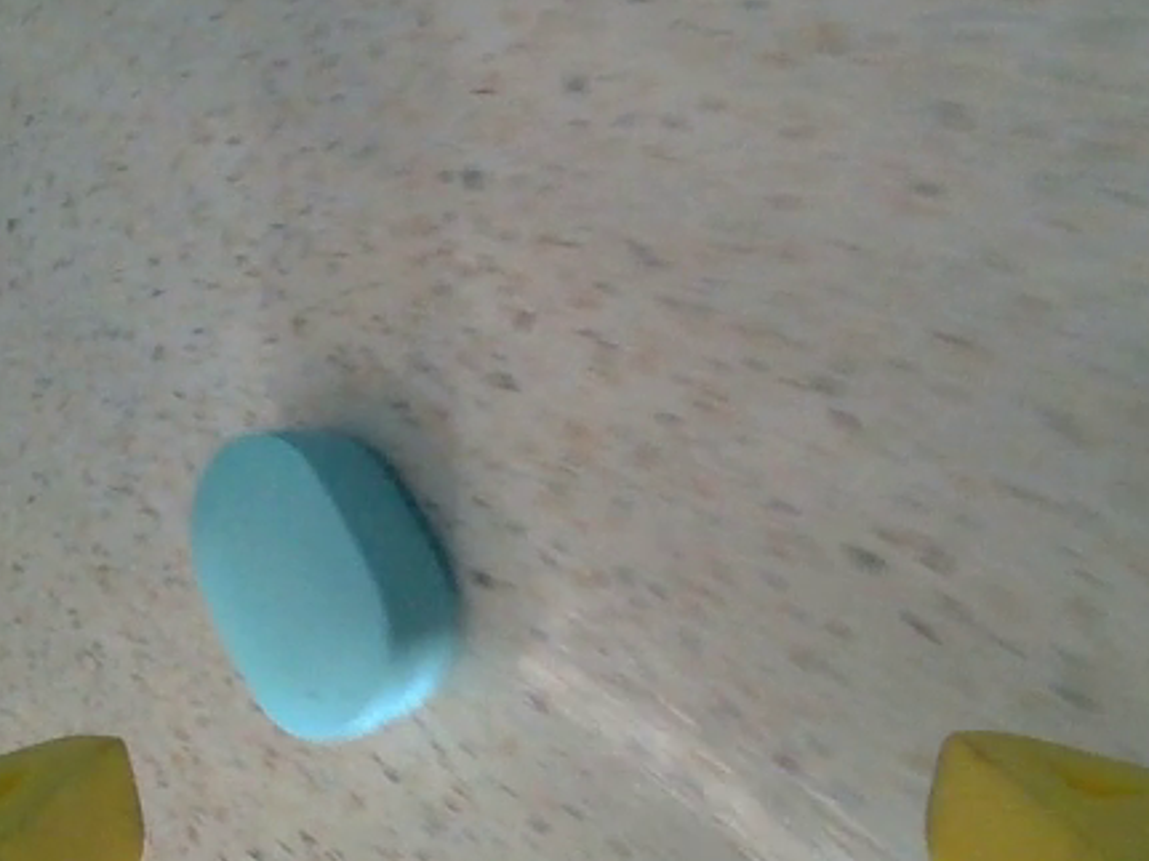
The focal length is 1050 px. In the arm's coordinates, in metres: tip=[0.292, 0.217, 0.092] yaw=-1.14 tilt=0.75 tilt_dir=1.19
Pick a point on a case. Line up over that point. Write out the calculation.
Case: at (321, 585)
Going straight down, the gripper lands at: (810, 648)
Error right in the image: about -0.078 m
Error up in the image: about 0.007 m
Image right, in the arm's axes = (cos(yaw), sin(yaw)) = (cos(-1.14), sin(-1.14)) = (0.418, -0.909)
Image up, in the arm's axes = (-sin(yaw), cos(yaw)) = (0.909, 0.418)
Move = error right * image right + error up * image up = -0.078 * (0.418, -0.909) + 0.007 * (0.909, 0.418) = (-0.026, 0.074) m
Goal = tip + move = (0.292, 0.217) + (-0.026, 0.074) = (0.266, 0.291) m
Distance to move = sqrt((-0.026)^2 + 0.074^2) = 0.078 m
Already lined up (within 0.02 m)? 0.078 >= 0.02, so no
